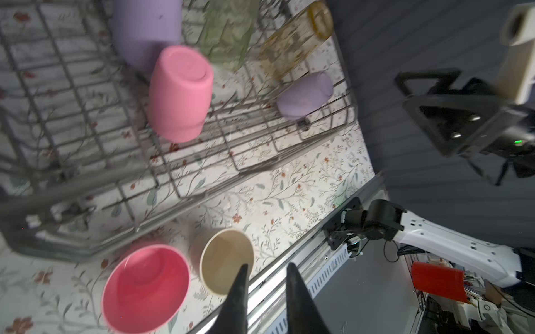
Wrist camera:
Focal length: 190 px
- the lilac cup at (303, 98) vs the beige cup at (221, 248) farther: The lilac cup
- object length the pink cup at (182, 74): 11.9 centimetres
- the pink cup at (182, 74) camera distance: 20.9 centimetres
